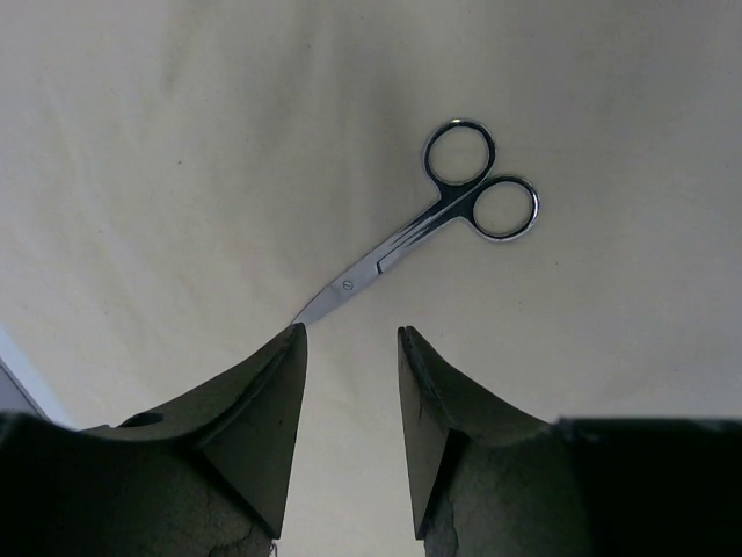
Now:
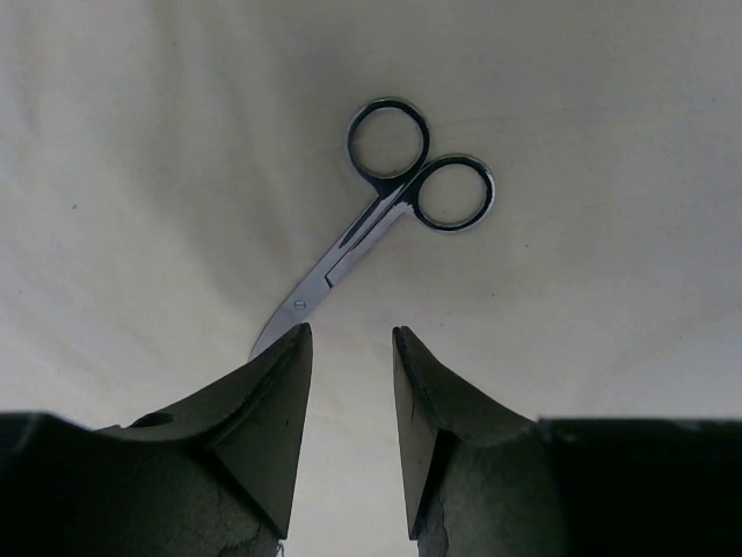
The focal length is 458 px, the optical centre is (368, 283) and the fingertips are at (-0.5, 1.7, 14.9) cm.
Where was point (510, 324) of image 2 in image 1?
[531, 334]
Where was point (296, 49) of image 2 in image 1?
[403, 66]
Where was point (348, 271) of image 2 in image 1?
[399, 261]
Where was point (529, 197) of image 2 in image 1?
[565, 221]
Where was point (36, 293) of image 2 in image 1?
[115, 234]
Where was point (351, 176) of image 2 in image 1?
[422, 178]
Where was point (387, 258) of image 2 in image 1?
[435, 256]
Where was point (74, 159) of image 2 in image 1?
[193, 122]
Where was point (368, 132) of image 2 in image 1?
[444, 145]
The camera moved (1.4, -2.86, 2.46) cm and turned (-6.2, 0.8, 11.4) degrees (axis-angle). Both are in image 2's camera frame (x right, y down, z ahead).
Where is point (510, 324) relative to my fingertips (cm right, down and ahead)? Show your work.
Same point in image 1: (531, 334)
Lens distortion: small
Corrected for the turn = (531, 334) rotated by (6.2, -0.8, -11.4) degrees = (525, 252)
Parallax in y = 252 - 324 = -72 px
Pixels from centre = 252 - 283 = -31 px
Depth = (focal length · move down - pixels from centre · move ahead) / parallax = (458 · (-2.86) - (-31) · 2.46) / (-72) = (-1309.88 - (-76.26)) / (-72) = -1233.62 / (-72) = 17.1 cm
Right of the camera = (x - centre x) · depth / focal length = (510 - 368) · 17.1 / 458 = 5.3 cm
Down from the camera = (y - centre y) · depth / focal length = (324 - 283) · 17.1 / 458 = 1.5 cm
From the fingertips = (right, down, depth) - fingertips = (5.3, 1.5, 17.1) - (-0.5, 1.7, 14.9) = (5.8, -0.2, 2.2) cm
Is that point where the fingertips would close? no
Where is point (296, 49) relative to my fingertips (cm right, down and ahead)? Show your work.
Same point in image 1: (403, 66)
Lens distortion: small
Corrected for the turn = (403, 66) rotated by (6.2, -0.8, -11.4) degrees = (347, 0)
Parallax in x = 347 - 296 = 51 px
Pixels from centre = 347 - 368 = -21 px
Depth = (focal length · move right - pixels from centre · move ahead) / parallax = (458 · 1.4 - (-21) · 2.46) / 51 = (641.2 - (-51.66)) / 51 = 692.86 / 51 = 13.6 cm
Right of the camera = (x - centre x) · depth / focal length = (296 - 368) · 13.6 / 458 = -2.1 cm
Down from the camera = (y - centre y) · depth / focal length = (49 - 283) · 13.6 / 458 = -6.9 cm
From the fingertips = (right, down, depth) - fingertips = (-2.1, -6.9, 13.6) - (-0.5, 1.7, 14.9) = (-1.6, -8.6, -1.3) cm
Is that point where the fingertips would close? no
